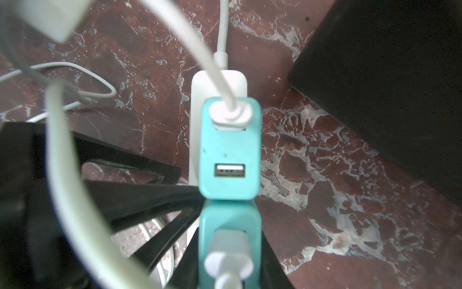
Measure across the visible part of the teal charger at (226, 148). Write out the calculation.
Actual span: about 2.5 cm
Edge pixels: (200, 148), (260, 149)
Span in pixels = sqrt((260 - 200)^2 + (149 - 148)^2) = 60 px
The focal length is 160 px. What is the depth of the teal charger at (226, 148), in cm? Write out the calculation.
Distance = focal length * actual span / span in pixels = 160 * 2.5 / 60 = 6.7 cm
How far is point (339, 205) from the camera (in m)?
0.134
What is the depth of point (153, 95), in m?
0.142
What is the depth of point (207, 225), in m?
0.066
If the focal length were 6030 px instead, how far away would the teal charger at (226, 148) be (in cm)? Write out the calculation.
Distance = focal length * actual span / span in pixels = 6030 * 2.5 / 60 = 251.2 cm
